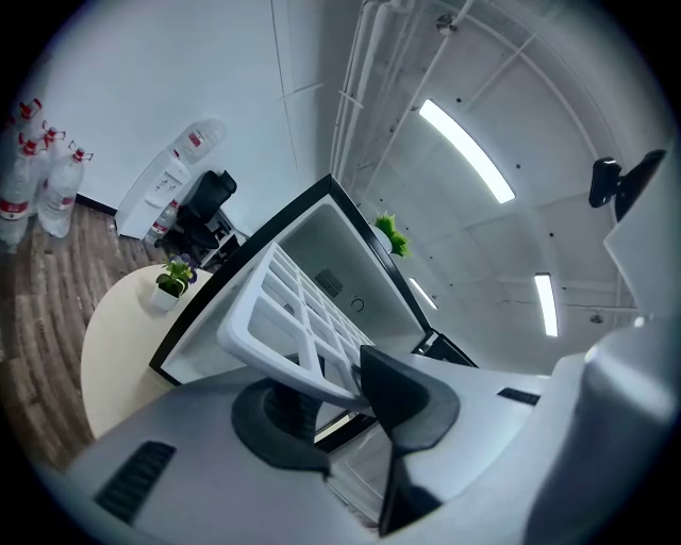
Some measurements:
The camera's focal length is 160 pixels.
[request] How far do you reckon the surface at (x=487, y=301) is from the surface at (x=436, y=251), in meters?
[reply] 1.912 m
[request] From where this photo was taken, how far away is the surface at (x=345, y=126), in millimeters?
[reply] 1827 mm
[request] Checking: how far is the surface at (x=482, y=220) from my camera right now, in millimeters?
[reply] 2207 mm
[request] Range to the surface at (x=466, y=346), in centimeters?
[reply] 380.0 cm
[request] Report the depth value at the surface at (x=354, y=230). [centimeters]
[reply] 24.0 cm
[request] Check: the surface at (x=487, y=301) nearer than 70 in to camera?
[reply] nope
